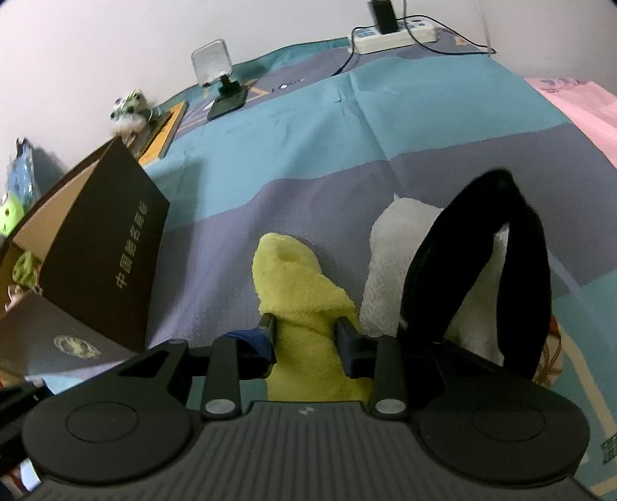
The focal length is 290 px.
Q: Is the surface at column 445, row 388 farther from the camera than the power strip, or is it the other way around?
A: The power strip.
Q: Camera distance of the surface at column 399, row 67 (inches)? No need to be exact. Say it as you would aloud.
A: Fourteen inches.
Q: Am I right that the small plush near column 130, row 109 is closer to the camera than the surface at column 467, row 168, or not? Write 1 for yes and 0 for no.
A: 0
